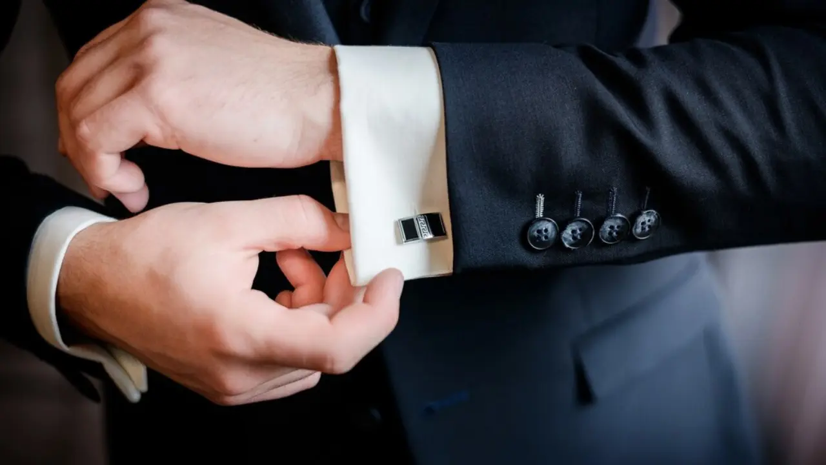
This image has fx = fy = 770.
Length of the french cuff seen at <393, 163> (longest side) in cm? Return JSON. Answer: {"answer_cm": 11.0}
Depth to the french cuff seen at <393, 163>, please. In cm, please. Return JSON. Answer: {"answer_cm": 36.4}
